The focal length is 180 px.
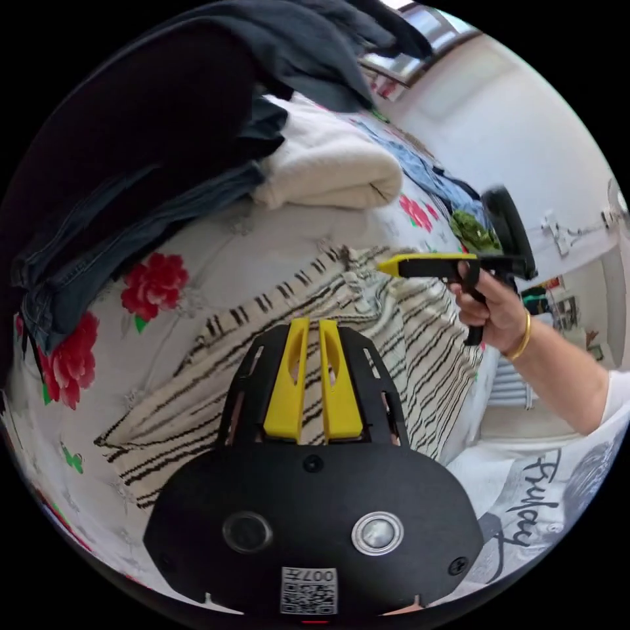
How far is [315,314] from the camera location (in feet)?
0.69

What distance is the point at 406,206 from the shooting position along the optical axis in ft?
1.42

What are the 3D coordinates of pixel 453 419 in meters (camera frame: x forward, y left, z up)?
(0.281, -0.278, -0.202)

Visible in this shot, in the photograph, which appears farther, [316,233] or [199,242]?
[316,233]

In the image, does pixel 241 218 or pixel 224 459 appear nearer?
pixel 224 459

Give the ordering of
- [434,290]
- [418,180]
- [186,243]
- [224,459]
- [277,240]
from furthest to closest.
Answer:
[418,180] → [434,290] → [277,240] → [186,243] → [224,459]

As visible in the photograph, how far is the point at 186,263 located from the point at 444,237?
70.2 cm

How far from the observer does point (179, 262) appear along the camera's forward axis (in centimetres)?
17.2

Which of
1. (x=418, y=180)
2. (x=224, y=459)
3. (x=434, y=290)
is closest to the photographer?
(x=224, y=459)

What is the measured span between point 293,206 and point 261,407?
0.28m

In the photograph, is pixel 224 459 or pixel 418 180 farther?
pixel 418 180

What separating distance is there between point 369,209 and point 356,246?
0.431 feet

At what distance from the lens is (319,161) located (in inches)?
7.19

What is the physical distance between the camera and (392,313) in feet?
0.81

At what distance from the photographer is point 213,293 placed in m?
0.18

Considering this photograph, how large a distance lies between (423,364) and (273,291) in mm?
238

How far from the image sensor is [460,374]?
315 millimetres

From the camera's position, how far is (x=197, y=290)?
0.17 meters

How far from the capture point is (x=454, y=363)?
30.0 centimetres

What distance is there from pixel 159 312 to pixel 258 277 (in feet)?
0.39

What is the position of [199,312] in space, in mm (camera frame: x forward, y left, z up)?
(170, 123, 7)

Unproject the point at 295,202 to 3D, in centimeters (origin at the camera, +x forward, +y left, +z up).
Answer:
(24.0, 3.1, 17.3)

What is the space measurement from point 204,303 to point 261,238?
110mm
